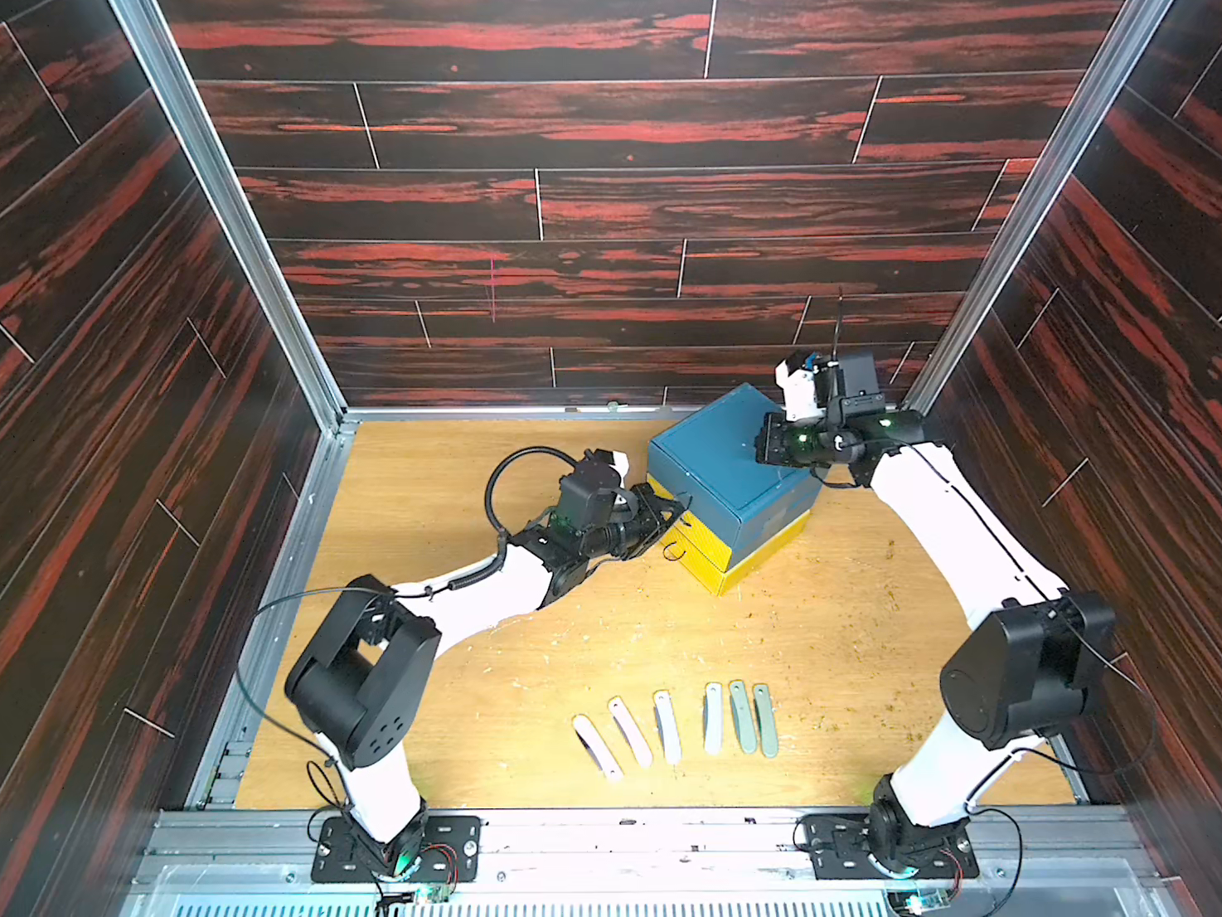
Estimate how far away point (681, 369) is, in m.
1.195
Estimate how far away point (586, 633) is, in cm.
93.9
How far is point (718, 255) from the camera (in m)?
0.977
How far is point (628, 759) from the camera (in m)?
0.822
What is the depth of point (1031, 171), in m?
0.887
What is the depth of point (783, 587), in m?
0.989
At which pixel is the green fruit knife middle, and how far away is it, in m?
(739, 707), 0.859 m
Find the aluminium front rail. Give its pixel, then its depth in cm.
(1089, 859), 74.8 cm
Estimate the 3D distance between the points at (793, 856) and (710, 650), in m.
0.276
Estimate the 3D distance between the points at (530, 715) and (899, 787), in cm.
46.9
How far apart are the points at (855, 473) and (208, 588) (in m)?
0.884
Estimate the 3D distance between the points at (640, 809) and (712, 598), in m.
0.326
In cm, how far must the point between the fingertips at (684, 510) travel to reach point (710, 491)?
5.0
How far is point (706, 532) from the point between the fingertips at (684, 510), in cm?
5.4
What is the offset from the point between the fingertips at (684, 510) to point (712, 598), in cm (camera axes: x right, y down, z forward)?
6.2, 14.7, 11.6
